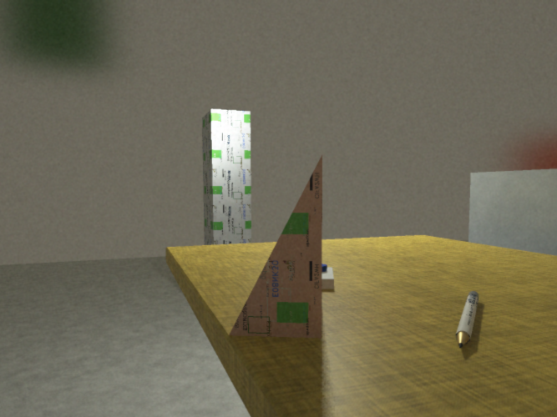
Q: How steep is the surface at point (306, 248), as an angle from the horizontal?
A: Around 90 degrees.
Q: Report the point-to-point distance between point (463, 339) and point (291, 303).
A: Around 0.115 metres.
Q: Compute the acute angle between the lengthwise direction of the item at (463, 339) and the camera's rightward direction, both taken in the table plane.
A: Around 63 degrees.
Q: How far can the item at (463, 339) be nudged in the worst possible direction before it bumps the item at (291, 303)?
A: Around 0.090 metres.
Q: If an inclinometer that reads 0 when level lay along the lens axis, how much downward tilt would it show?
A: Around 3 degrees.
